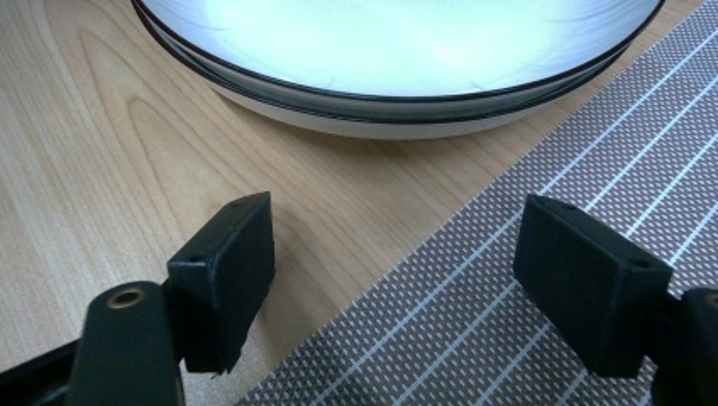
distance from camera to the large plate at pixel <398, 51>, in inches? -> It's roughly 5.2 inches from the lens.
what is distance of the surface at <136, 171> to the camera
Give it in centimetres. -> About 12.0 centimetres from the camera.
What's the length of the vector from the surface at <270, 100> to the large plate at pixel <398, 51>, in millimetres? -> I'd say 60 millimetres.
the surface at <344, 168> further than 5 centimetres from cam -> Yes.
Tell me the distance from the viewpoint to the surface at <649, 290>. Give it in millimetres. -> 60 millimetres from the camera.
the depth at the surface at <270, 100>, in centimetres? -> 9.2 centimetres.
